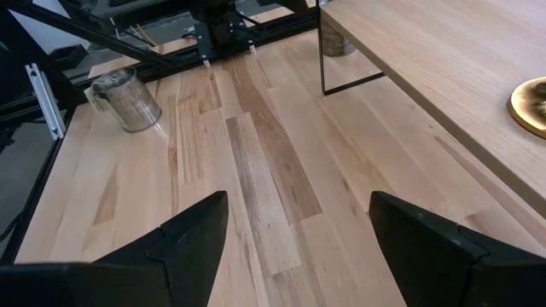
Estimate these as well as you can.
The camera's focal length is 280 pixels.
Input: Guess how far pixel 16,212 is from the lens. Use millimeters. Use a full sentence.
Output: From the lens, pixel 16,212 is about 433 millimeters away.
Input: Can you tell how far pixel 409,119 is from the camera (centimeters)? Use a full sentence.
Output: Seen from the camera, pixel 409,119 lies at a depth of 41 centimeters.
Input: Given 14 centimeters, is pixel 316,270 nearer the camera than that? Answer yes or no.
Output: No.
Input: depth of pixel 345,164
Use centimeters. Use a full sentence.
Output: Pixel 345,164 has a depth from the camera of 38 centimeters.
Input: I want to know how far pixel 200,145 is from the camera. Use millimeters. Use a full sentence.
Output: In this image, the depth of pixel 200,145 is roughly 457 millimeters.
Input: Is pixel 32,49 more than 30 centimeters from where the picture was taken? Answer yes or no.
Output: Yes.
